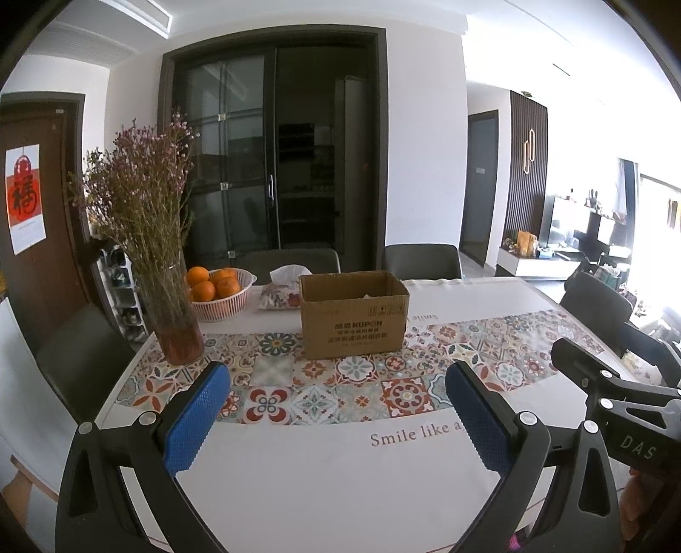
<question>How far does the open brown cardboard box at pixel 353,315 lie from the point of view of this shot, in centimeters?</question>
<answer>54.9 centimeters</answer>
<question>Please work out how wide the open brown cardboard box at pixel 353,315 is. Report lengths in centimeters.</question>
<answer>23.2 centimeters</answer>
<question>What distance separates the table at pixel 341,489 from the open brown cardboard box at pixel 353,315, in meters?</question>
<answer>0.345 meters</answer>
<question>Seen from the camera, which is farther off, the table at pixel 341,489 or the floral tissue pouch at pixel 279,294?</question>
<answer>The floral tissue pouch</answer>
